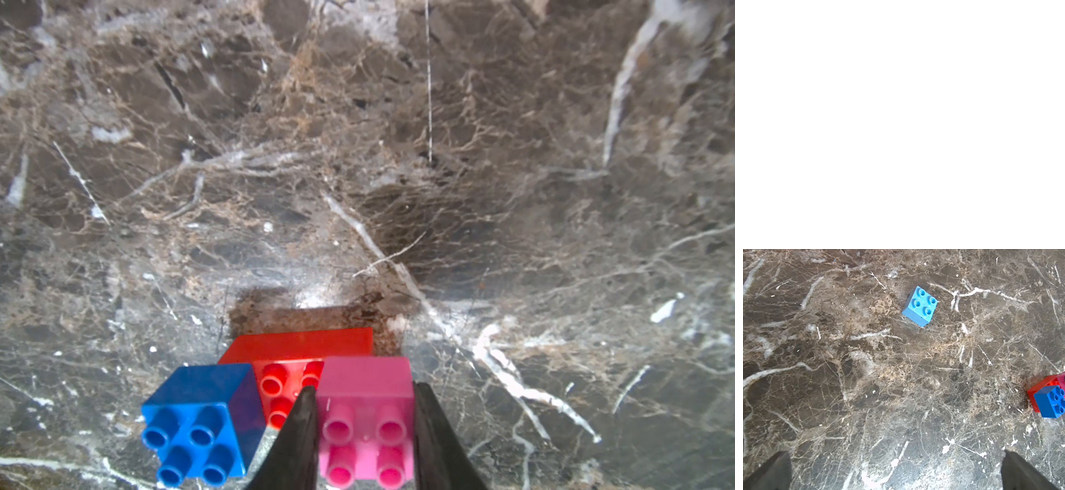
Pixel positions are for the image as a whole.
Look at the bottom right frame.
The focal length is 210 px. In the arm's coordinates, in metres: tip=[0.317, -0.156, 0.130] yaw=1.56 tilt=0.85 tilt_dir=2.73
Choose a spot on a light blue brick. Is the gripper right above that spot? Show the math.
Light blue brick: pixel (920, 306)
Where the gripper would land: (845, 437)
Error right in the image ≈ 0.075 m
Error up in the image ≈ 0.132 m
Image right, in the arm's axes = (cos(yaw), sin(yaw)) = (cos(1.56), sin(1.56)) = (0.011, 1.000)
Image up, in the arm's axes = (-sin(yaw), cos(yaw)) = (-1.000, 0.011)
Move = error right × image right + error up × image up = 0.075 × (0.011, 1.000) + 0.132 × (-1.000, 0.011) = (-0.131, 0.076) m
Target = tip + move = (0.317, -0.156) + (-0.131, 0.076) = (0.186, -0.080) m
Length of the move = √((-0.131)² + 0.076²) = 0.151 m
Lined up (within 0.02 m)? 0.151 ≥ 0.02, so no
